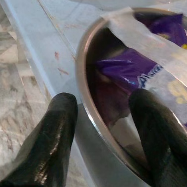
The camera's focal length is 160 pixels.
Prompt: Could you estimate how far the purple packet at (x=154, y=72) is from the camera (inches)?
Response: 4.6 in

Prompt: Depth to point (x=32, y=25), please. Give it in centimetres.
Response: 16.2 cm

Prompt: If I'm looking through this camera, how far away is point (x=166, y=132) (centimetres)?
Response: 6.3 cm

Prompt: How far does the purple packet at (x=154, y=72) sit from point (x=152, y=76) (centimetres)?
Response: 0.4 cm

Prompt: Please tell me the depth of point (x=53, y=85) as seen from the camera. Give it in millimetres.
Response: 135 mm

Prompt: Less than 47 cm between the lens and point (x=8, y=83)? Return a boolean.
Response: False

